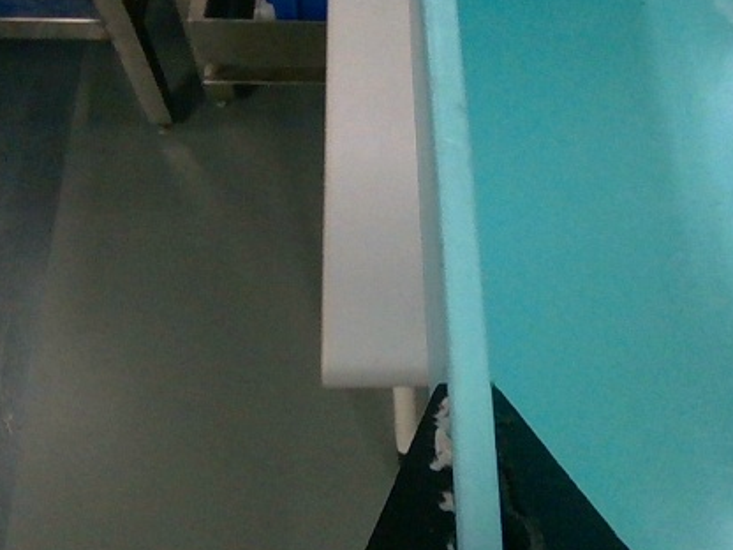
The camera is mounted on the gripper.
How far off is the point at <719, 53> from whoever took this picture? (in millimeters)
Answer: 179 mm
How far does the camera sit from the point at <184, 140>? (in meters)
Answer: 1.129 m
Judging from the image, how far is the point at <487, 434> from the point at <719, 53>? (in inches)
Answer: 6.0 in
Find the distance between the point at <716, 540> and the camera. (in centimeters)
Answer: 15.3 cm
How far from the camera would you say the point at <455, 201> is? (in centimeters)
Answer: 7.5 cm
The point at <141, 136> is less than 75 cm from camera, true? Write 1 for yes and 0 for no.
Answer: 0
